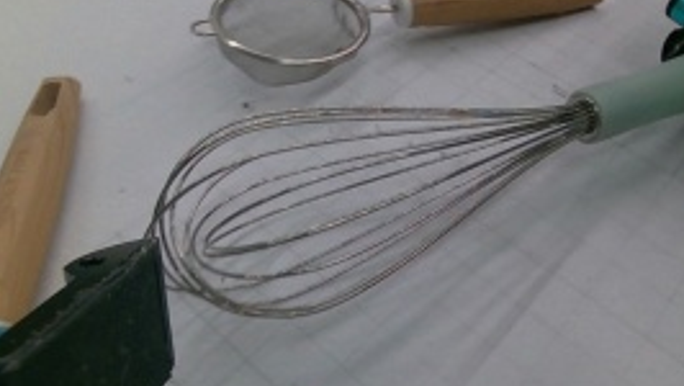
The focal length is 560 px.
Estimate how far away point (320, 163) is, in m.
0.23
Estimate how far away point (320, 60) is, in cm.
23.8
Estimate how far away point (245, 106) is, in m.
0.25
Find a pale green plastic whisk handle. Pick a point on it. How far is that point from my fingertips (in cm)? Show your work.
Where the fingertips would meet: at (426, 268), depth ≈ 11.4 cm
Pale green plastic whisk handle: at (667, 91), depth ≈ 22.0 cm
Forward = object depth - fingertip depth = 22.0 - 11.4 = 10.6 cm
Right of the fingertips ≈ 10.5 cm
Down from the fingertips ≈ -6.3 cm
Total distance = sqrt(forward^2 + right^2 + down^2) = sqrt(10.6^2 + 10.5^2 + (-6.3)^2) = 16.2 cm
